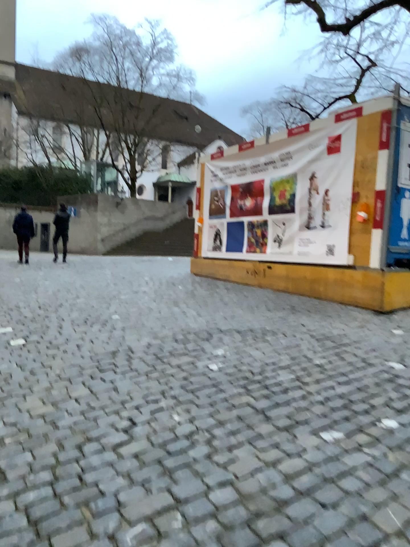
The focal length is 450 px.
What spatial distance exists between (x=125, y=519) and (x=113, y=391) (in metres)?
1.36

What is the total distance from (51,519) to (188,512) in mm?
567

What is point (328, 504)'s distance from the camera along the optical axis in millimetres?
1973

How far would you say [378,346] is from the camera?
13.8ft

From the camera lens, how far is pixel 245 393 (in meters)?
3.16

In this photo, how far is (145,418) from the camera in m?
2.76

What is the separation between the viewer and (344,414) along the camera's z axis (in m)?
2.83

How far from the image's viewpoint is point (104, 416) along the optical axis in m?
2.78

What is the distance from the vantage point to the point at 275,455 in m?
2.36

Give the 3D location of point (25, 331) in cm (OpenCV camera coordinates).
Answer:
(-182, 65, 459)

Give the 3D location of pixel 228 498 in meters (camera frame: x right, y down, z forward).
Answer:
(0.11, 1.03, 2.01)

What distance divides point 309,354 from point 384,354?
0.65 m

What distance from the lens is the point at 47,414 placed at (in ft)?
9.22

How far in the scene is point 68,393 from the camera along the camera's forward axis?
3.13 metres

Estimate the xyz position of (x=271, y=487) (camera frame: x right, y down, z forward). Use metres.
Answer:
(0.31, 1.02, 2.09)

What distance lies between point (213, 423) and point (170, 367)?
3.29 ft
